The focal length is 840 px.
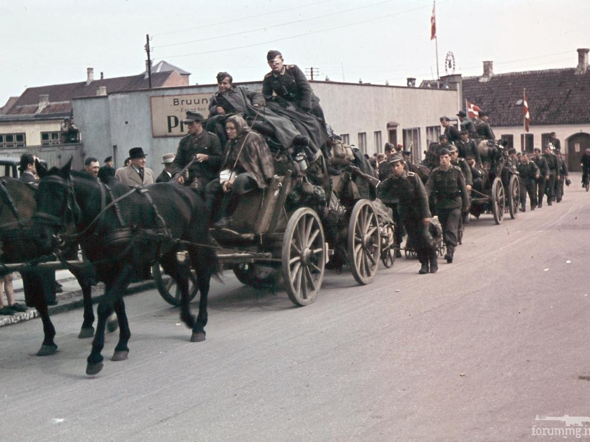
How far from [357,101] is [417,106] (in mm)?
7375

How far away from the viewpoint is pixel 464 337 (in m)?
7.93

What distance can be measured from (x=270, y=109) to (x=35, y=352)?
4380 millimetres

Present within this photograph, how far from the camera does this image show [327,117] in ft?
82.3

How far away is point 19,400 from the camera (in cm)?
647

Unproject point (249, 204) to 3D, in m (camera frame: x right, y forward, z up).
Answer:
(-0.52, 9.74, 0.19)

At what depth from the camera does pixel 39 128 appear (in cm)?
4833

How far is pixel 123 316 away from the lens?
25.7 ft

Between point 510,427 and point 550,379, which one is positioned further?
point 550,379

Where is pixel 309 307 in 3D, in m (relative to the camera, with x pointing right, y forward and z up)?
(0.18, 9.90, -1.02)

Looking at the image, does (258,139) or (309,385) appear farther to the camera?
(258,139)

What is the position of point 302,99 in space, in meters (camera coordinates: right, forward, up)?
(0.10, 11.15, 1.61)

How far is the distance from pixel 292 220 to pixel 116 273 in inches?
106

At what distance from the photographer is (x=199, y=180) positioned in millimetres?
9727

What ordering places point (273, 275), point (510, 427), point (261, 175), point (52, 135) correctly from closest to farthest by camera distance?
1. point (510, 427)
2. point (261, 175)
3. point (273, 275)
4. point (52, 135)

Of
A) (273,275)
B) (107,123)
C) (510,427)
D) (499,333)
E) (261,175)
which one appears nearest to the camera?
(510,427)

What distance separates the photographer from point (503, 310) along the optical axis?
30.0 ft

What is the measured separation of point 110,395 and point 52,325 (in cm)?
199

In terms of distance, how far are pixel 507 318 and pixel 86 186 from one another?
4420 millimetres

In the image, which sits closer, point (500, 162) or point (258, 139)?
point (258, 139)

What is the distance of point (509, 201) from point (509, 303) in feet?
37.7

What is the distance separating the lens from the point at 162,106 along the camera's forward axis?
26.0 metres

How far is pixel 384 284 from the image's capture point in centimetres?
1141
